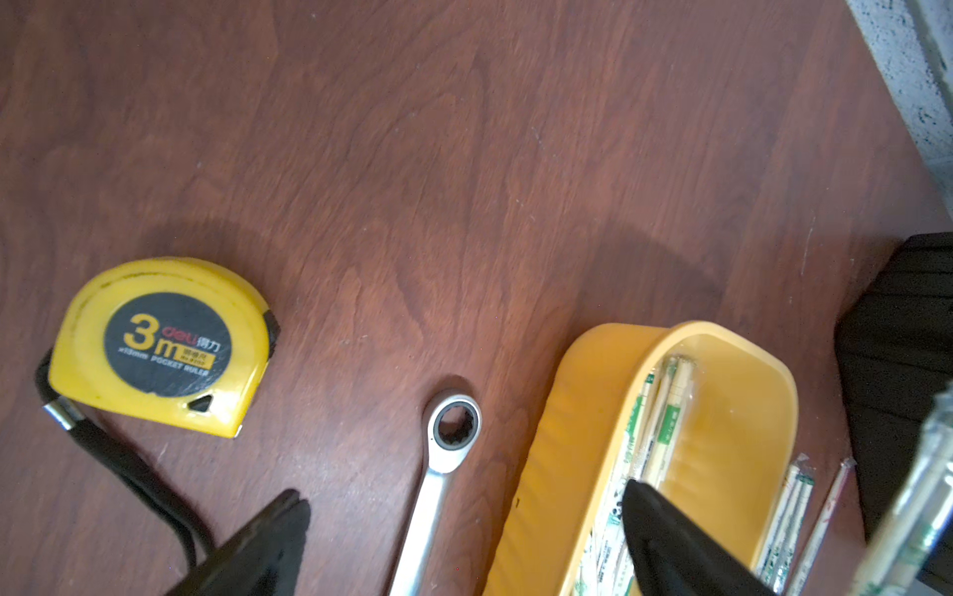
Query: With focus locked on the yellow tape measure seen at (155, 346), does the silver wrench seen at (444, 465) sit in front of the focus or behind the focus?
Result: behind the focus
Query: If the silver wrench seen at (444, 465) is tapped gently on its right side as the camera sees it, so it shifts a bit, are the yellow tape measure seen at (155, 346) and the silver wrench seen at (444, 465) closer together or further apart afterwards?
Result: closer together
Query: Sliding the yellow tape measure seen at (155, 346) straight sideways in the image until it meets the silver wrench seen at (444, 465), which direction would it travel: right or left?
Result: right
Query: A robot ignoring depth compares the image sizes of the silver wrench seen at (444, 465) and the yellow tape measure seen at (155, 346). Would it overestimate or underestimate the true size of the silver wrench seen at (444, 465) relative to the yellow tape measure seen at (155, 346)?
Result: underestimate
